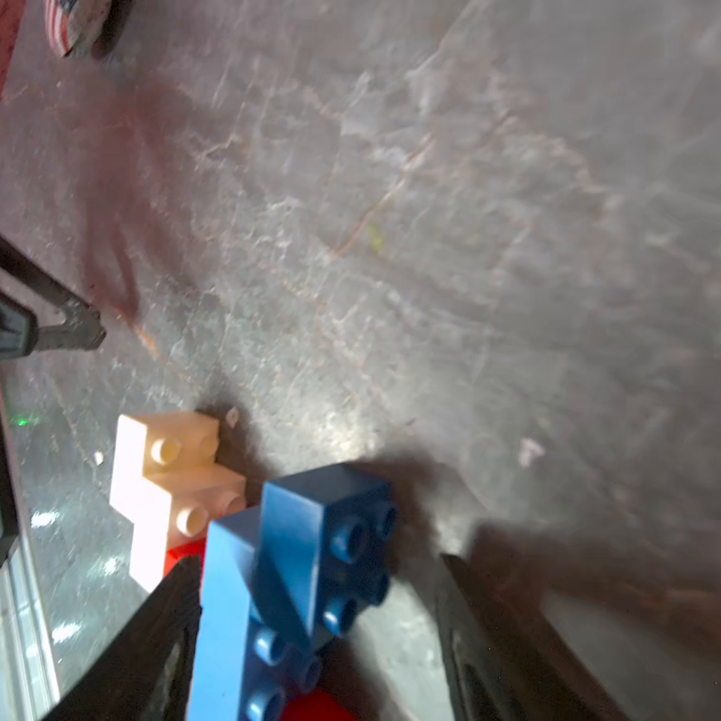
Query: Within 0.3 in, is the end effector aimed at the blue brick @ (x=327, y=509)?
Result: no
